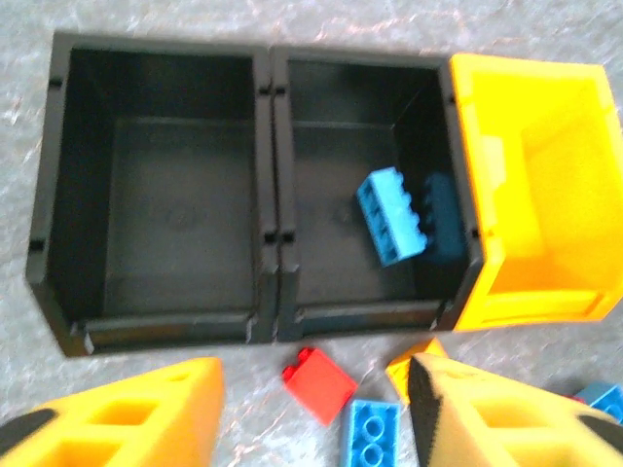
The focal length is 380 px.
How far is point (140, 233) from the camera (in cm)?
26.7
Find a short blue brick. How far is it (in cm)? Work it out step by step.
Position in the image: (371, 427)
Edges: (343, 432), (397, 437)
Size in the image = sqrt((397 - 343)^2 + (437 - 432)^2) = 54 px
True size ≈ 3.4 cm
Distance = focal length * true size / size in the image = 380 * 3.4 / 54 = 23.9 cm
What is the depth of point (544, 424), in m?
0.06
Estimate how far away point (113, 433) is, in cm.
6.0
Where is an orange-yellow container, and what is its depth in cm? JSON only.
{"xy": [539, 122], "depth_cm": 31.5}
